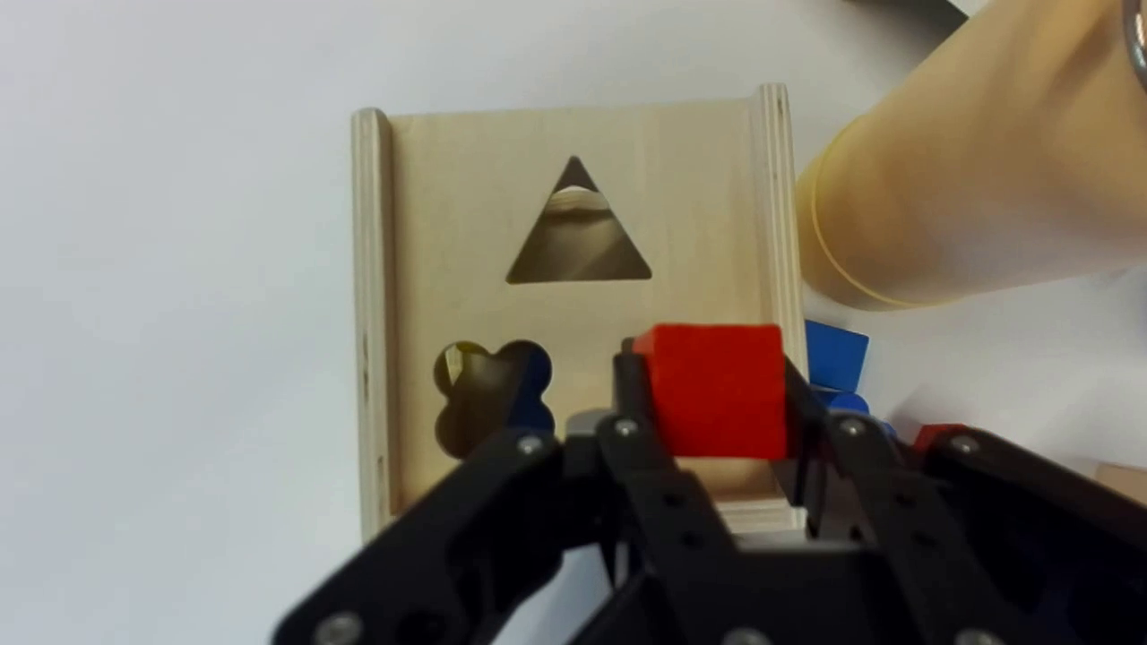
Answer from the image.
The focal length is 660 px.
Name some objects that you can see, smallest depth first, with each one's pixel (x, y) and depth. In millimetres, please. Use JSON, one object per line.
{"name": "beige cylindrical container", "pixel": [1015, 153], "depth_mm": 165}
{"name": "wooden shape sorter box", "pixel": [487, 245], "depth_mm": 217}
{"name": "blue block", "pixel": [836, 356], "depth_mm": 324}

